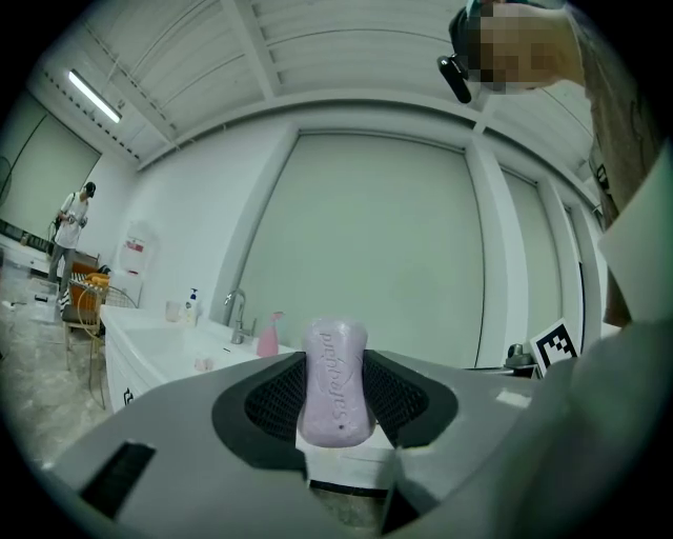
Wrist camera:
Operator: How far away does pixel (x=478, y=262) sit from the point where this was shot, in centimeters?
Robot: 80.8 centimeters.
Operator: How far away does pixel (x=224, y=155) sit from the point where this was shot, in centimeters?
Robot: 109.6 centimeters.
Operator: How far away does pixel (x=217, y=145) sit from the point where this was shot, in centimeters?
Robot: 119.3 centimeters.
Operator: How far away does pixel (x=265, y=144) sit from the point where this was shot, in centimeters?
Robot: 101.5 centimeters.
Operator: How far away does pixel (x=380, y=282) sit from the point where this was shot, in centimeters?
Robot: 83.9 centimeters.
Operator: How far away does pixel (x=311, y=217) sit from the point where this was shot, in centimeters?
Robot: 97.9 centimeters.
